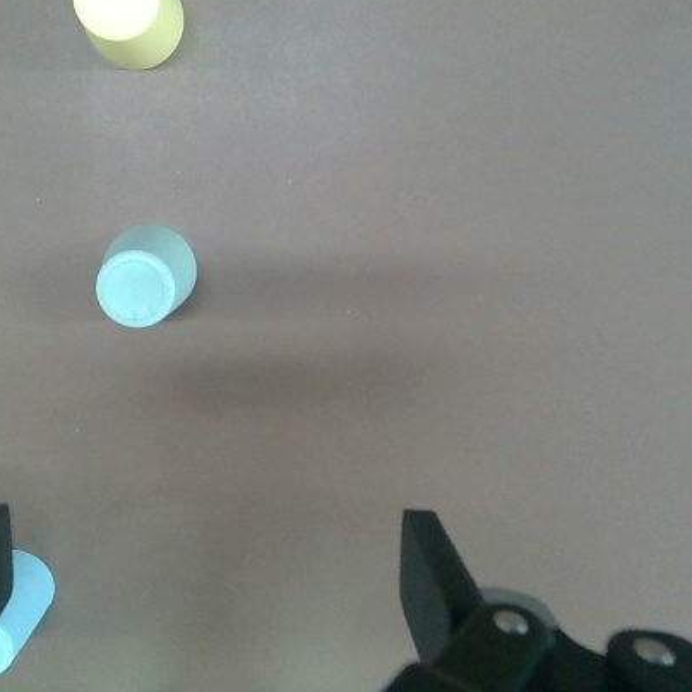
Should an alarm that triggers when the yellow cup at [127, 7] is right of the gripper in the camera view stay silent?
Yes.

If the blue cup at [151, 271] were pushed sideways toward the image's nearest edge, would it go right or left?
Left.

